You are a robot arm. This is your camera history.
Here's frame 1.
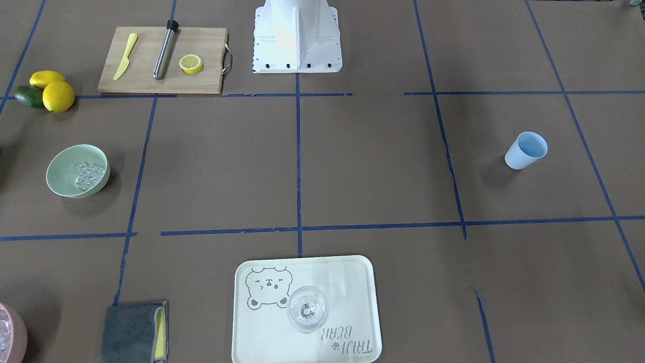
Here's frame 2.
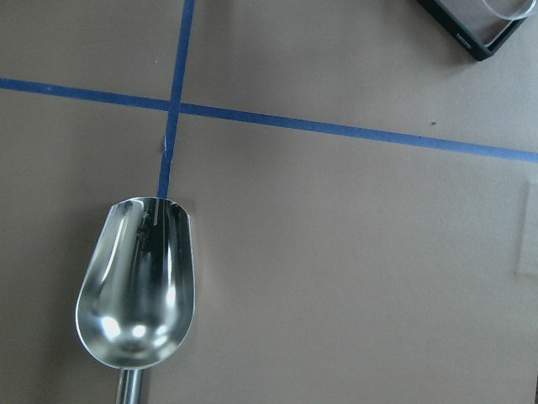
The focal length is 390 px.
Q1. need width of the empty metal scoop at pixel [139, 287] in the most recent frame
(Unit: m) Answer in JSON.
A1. {"value_m": 0.099}

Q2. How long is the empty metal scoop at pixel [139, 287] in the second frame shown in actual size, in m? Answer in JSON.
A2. {"value_m": 0.150}

